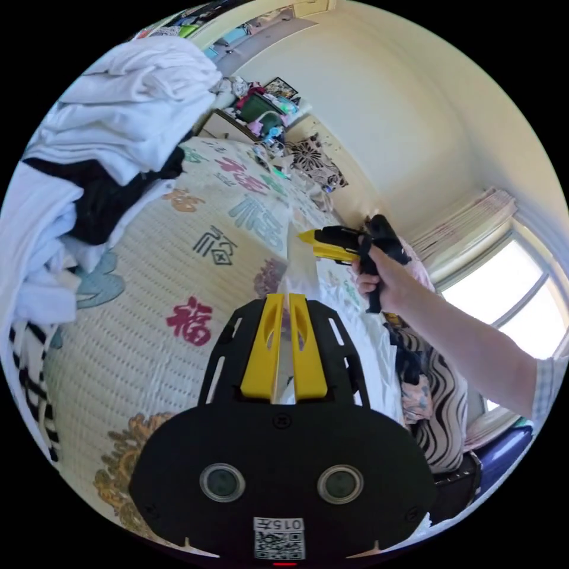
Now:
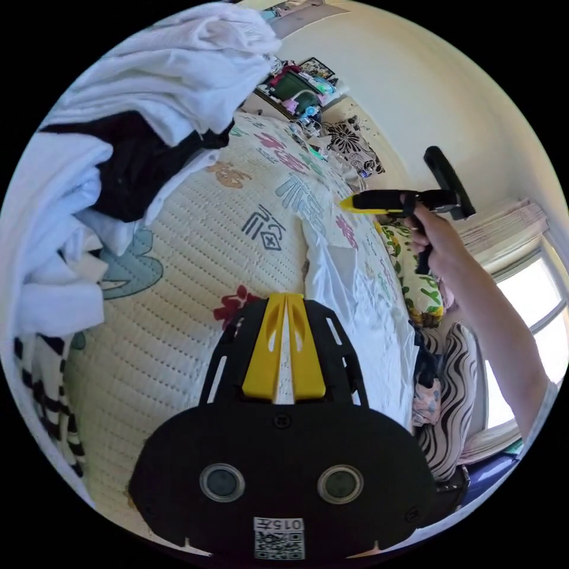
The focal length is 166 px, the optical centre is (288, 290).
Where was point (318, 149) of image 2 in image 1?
[281, 168]
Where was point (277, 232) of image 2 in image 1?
[228, 248]
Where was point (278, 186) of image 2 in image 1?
[232, 207]
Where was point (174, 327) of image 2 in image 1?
[133, 332]
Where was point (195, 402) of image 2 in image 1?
[151, 399]
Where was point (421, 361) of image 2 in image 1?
[402, 359]
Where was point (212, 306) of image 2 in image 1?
[165, 315]
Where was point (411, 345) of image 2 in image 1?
[387, 345]
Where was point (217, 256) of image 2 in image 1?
[170, 272]
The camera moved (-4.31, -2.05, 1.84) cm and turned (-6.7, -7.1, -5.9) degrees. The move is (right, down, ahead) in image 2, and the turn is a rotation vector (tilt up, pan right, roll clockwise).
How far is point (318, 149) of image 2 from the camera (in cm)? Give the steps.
In image 1: (281, 168)
Lens distortion: too large to triangulate
Depth ≈ 91.8 cm
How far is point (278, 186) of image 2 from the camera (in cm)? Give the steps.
In image 1: (232, 207)
Lens distortion: too large to triangulate
Depth ≈ 30.7 cm
